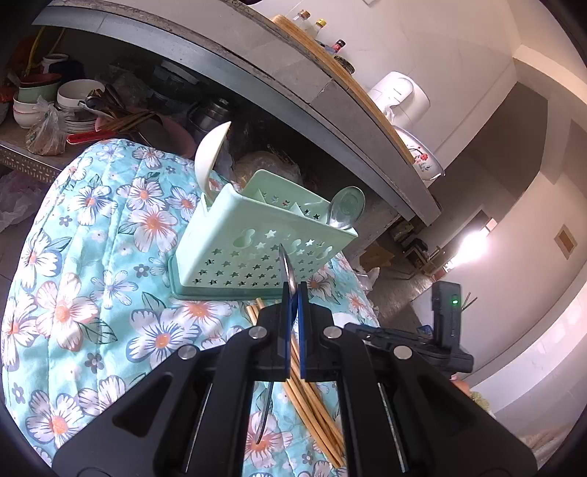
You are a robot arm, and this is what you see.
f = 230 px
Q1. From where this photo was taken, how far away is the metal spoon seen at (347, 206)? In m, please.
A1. ~0.286 m

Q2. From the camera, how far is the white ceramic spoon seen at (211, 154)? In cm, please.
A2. ~16.1 cm

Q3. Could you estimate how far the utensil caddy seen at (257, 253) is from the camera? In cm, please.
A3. ~21.6 cm

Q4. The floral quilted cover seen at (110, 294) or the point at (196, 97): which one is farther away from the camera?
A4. the point at (196, 97)

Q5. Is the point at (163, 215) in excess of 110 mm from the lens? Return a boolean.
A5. true

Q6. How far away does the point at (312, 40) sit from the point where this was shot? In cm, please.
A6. ~23.3 cm

